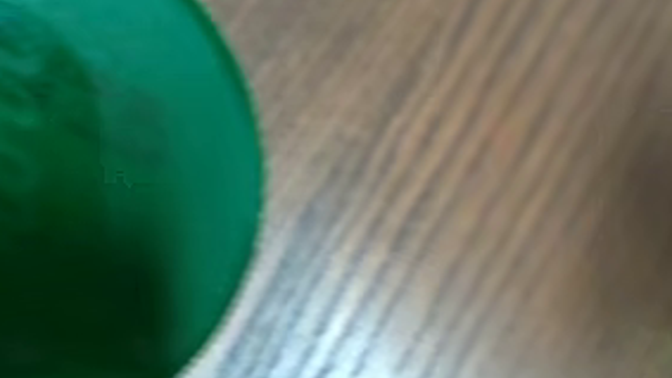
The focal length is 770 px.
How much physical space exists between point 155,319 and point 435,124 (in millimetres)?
135

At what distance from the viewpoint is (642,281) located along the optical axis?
25.5 centimetres

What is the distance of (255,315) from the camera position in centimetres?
19.3

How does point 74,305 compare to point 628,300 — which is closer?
point 74,305

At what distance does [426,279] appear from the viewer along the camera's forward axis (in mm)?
216

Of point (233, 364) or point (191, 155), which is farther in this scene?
point (233, 364)

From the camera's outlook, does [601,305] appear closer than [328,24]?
No

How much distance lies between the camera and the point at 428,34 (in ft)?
0.694

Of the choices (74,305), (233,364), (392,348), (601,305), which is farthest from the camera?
(601,305)

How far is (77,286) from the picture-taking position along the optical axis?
0.292 feet

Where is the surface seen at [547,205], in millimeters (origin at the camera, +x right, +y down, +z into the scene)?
(63, 5, 234)

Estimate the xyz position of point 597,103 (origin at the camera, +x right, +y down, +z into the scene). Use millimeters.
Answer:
(79, -26, 241)

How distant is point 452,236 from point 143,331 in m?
0.138

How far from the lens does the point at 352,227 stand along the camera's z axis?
0.204 metres

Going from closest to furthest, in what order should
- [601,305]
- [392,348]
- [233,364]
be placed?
[233,364]
[392,348]
[601,305]

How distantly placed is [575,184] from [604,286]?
35 mm

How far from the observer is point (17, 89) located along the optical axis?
0.282 feet

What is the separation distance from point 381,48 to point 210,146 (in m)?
0.117

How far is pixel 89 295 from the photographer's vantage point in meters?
0.090

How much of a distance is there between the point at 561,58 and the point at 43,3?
17.8 centimetres

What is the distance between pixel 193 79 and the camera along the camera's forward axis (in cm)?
9.5

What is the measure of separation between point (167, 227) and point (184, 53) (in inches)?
0.84

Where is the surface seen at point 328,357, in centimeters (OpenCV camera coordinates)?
(-0.2, 4.5, 20.3)
